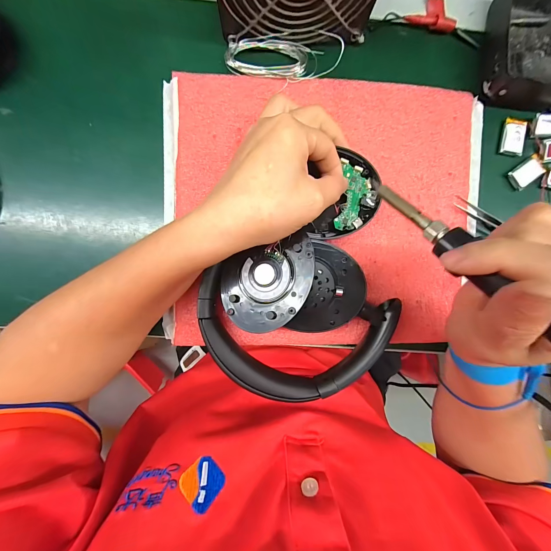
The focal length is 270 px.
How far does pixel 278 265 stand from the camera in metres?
0.199

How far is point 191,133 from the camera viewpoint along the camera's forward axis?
0.756 feet

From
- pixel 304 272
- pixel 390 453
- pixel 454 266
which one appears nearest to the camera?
pixel 454 266

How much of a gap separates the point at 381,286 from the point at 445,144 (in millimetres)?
139

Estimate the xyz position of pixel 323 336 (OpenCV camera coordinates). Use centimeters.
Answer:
(4.3, 5.5, 24.1)

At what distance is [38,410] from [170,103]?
0.826ft

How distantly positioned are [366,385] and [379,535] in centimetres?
21.6

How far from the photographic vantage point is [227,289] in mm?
211

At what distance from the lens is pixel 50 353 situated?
0.172 m

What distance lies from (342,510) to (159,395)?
7.91 inches

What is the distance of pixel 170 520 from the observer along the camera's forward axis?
15.1 centimetres

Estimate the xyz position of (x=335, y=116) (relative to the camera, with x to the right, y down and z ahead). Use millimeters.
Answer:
(53, -139, 236)

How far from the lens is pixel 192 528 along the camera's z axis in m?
0.150

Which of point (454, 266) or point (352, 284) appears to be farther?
point (352, 284)

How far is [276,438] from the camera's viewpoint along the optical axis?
21.7 centimetres

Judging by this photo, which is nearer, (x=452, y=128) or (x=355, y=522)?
(x=355, y=522)

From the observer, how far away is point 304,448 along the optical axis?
0.700 feet

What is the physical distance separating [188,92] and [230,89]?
0.035m

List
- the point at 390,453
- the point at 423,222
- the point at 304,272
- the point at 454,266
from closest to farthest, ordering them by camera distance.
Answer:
the point at 454,266 < the point at 423,222 < the point at 304,272 < the point at 390,453

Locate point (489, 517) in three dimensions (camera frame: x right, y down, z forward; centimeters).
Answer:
(15.7, 17.7, 19.7)

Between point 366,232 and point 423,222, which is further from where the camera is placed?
point 366,232

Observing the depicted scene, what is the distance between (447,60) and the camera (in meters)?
0.253

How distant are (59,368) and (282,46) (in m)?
0.306
